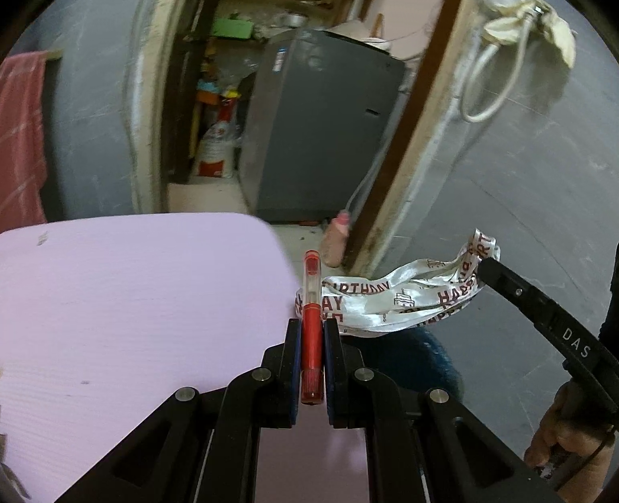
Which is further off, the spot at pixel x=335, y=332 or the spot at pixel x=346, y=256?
The spot at pixel x=346, y=256.

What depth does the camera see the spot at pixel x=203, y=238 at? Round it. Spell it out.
Twenty-three centimetres.

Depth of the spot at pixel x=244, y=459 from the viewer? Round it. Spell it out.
Four centimetres.

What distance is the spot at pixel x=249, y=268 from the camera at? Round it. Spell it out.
Twenty-one centimetres.

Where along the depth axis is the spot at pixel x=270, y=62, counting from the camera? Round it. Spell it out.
Seventy-eight centimetres.

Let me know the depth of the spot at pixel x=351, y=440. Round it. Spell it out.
Twelve centimetres.

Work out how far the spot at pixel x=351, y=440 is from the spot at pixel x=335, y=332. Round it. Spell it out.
Eight centimetres.

